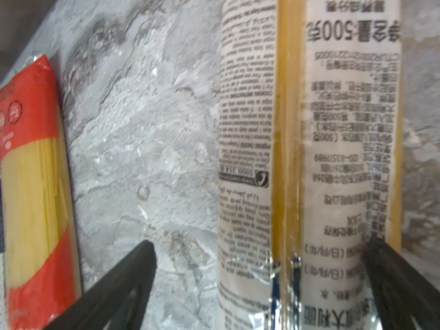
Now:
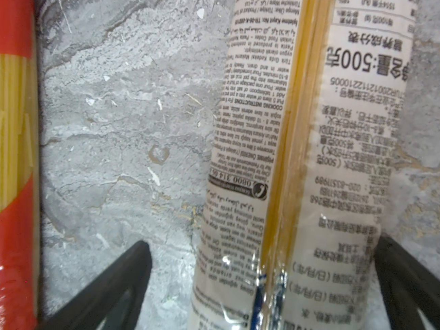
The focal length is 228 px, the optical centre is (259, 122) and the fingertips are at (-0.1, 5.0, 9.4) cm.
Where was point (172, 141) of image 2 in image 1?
[150, 180]
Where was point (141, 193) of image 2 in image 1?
[136, 227]
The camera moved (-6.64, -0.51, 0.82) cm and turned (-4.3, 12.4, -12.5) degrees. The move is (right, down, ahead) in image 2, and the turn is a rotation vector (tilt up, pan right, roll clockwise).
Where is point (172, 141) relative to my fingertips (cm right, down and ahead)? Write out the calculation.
In image 1: (150, 180)
Lens distortion: small
Corrected for the turn = (150, 180) rotated by (4.3, -12.4, 12.5) degrees = (73, 135)
Shift in x = 73 - 172 = -99 px
Pixels from centre = 73 - 259 = -186 px
Depth = (focal length * move right - pixels from centre * move ahead) / shift = (228 * (-6.64) - (-186) * 0.82) / (-99) = (-1513.92 - (-152.52)) / (-99) = -1361.4 / (-99) = 13.8 cm
Right of the camera = (x - centre x) * depth / focal length = (172 - 259) * 13.8 / 228 = -5.3 cm
Down from the camera = (y - centre y) * depth / focal length = (141 - 122) * 13.8 / 228 = 1.1 cm
From the fingertips = (right, down, depth) - fingertips = (-5.3, 1.1, 13.8) - (-0.1, 5.0, 9.4) = (-5.2, -3.9, 4.4) cm
Between the fingers? no
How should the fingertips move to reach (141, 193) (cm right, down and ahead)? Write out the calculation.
In image 1: (136, 227)
Lens distortion: small
Corrected for the turn = (136, 227) rotated by (4.3, -12.4, 12.5) degrees = (46, 184)
Shift in x = 46 - 141 = -95 px
Pixels from centre = 46 - 259 = -213 px
Depth = (focal length * move right - pixels from centre * move ahead) / shift = (228 * (-6.64) - (-213) * 0.82) / (-95) = (-1513.92 - (-174.66)) / (-95) = -1339.26 / (-95) = 14.1 cm
Right of the camera ~ -7.3 cm
Down from the camera ~ 4.1 cm
From the fingertips = (right, down, depth) - fingertips = (-7.3, 4.1, 14.1) - (-0.1, 5.0, 9.4) = (-7.2, -0.9, 4.7) cm
Between the fingers? no
